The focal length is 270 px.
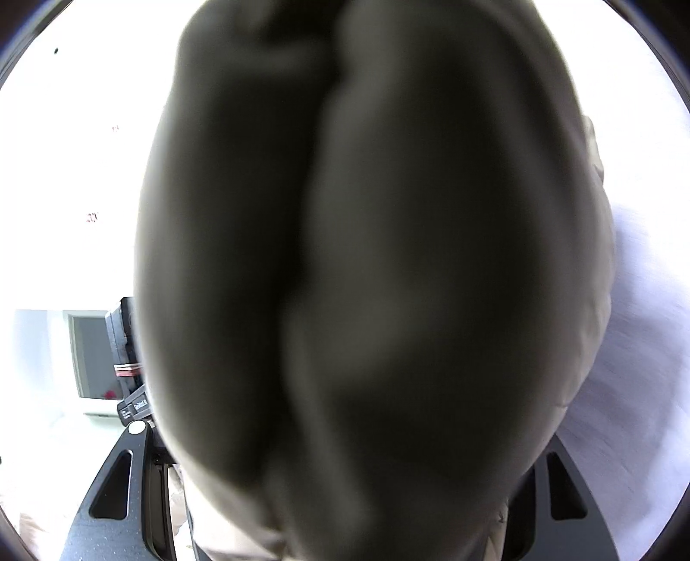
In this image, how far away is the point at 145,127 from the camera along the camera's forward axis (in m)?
1.15

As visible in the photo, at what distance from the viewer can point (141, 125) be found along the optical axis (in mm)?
1139

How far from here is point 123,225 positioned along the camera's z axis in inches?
48.41

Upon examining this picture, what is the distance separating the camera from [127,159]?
1.17 m

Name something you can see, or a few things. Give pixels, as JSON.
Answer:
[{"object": "bed cover", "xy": [638, 409]}]
